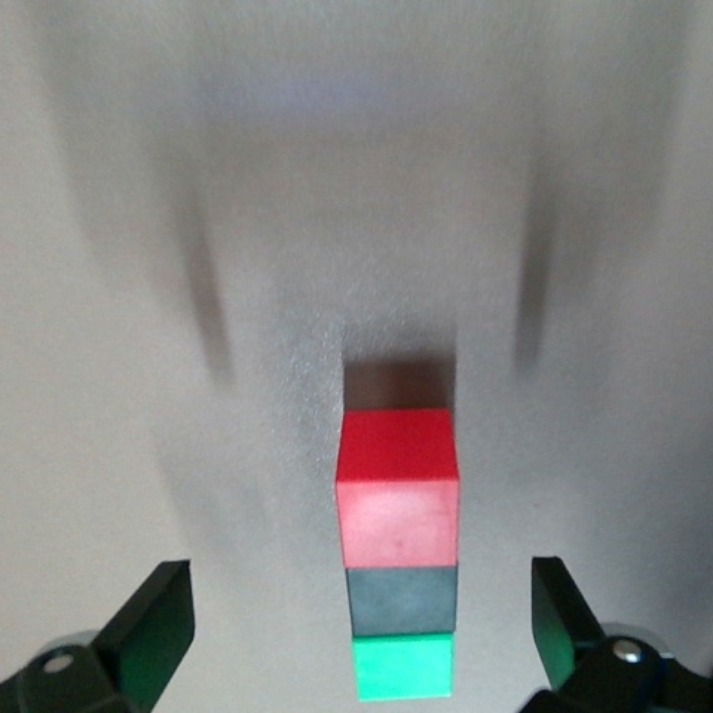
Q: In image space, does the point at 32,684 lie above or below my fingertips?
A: below
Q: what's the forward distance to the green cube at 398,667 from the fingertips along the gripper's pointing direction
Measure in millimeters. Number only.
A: 28
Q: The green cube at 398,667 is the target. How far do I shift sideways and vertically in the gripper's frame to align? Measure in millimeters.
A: 11 to the right, then 51 down
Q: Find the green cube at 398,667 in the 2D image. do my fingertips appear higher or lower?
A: higher
